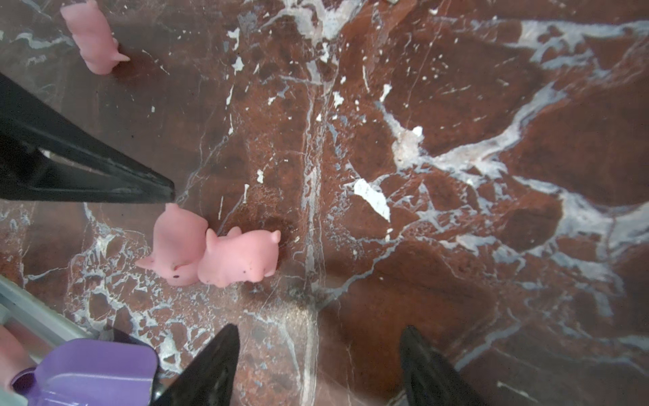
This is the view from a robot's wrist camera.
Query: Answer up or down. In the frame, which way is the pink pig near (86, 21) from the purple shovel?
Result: Up.
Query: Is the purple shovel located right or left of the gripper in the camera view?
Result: Left.
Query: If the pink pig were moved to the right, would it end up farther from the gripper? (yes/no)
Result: No.
